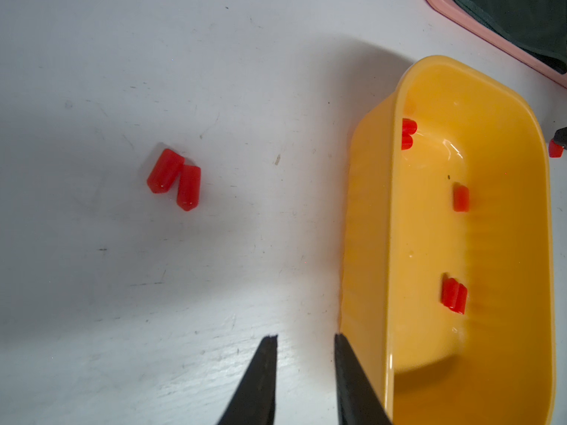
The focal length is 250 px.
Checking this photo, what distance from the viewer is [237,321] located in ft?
0.54

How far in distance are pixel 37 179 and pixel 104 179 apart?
0.03m

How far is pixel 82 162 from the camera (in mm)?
142

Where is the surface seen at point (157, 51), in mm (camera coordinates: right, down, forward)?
(-75, -91, 156)

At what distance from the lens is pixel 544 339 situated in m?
0.17

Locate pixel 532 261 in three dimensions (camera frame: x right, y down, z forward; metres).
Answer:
(0.194, 0.036, 0.179)

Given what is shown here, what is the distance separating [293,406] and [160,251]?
129mm

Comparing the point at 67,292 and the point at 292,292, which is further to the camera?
the point at 292,292

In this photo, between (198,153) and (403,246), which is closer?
(198,153)

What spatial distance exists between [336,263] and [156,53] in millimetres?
174

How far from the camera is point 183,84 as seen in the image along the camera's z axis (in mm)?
160

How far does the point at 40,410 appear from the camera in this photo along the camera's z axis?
13.4cm

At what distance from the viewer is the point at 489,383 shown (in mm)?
192

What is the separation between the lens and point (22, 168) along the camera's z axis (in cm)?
13.5

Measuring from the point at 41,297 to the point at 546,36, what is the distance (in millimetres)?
542

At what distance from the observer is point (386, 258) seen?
12.5 centimetres

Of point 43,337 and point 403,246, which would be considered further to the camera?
point 403,246

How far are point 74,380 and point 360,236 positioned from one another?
6.63 inches

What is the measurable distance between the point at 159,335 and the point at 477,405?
0.24 metres

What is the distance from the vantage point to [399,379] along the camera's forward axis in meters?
0.20

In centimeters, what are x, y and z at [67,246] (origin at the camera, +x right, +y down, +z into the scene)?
(-10.9, 1.6, 13.9)
